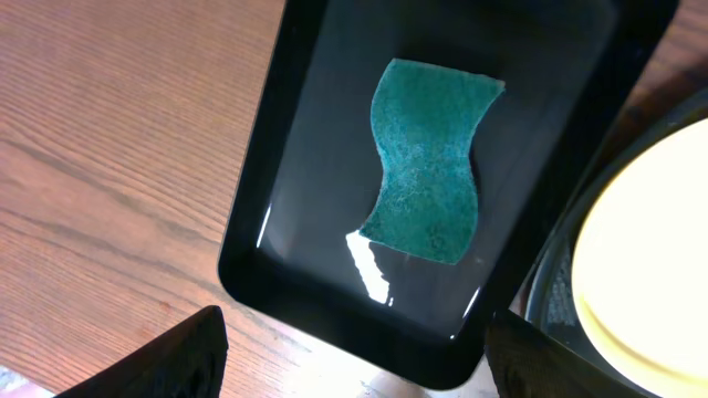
In your own frame, how far and which ways do you need to move to touch the teal sponge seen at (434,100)? I need it in cm.
Answer: right: 4.4 centimetres, up: 3.3 centimetres, forward: 13.8 centimetres
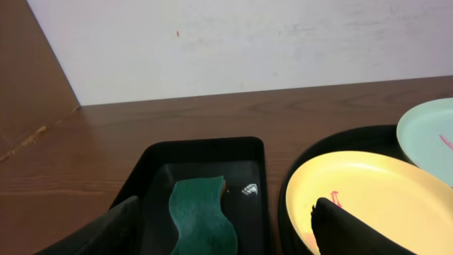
In your own frame, how far and which ways do you need to move to touch the teal sponge? I need it in cm.
Answer: left: 2.0 centimetres, down: 12.9 centimetres, forward: 8.8 centimetres
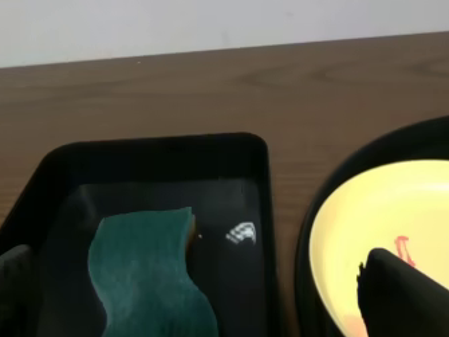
In your own frame, how far and which ways do you need to move to touch the teal sponge? I need it in cm.
Answer: left: 2.0 centimetres, down: 12.9 centimetres, forward: 8.8 centimetres
